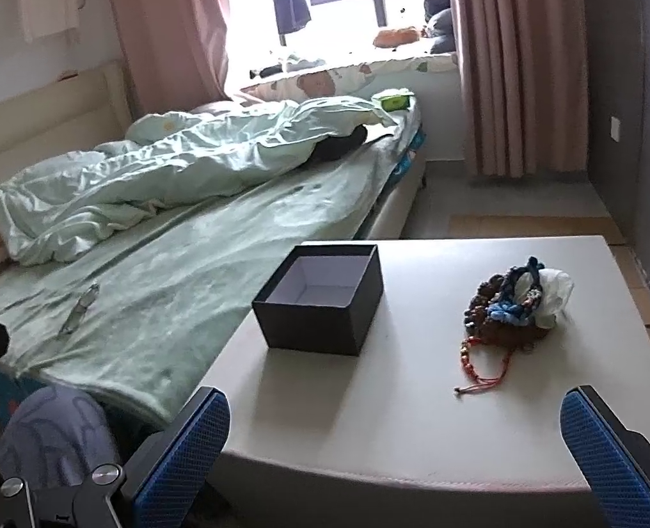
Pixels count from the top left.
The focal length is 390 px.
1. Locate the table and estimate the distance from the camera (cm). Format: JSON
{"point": [408, 426], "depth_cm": 27.6}
